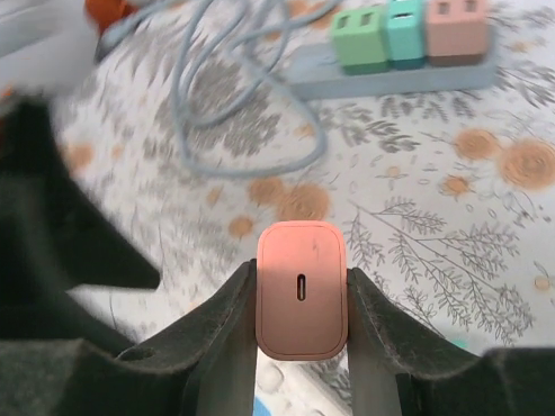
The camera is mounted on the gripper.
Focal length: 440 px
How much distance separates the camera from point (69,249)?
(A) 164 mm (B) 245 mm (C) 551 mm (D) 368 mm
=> (B)
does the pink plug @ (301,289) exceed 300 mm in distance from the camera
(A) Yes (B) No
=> (B)
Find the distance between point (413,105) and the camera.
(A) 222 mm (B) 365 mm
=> (B)
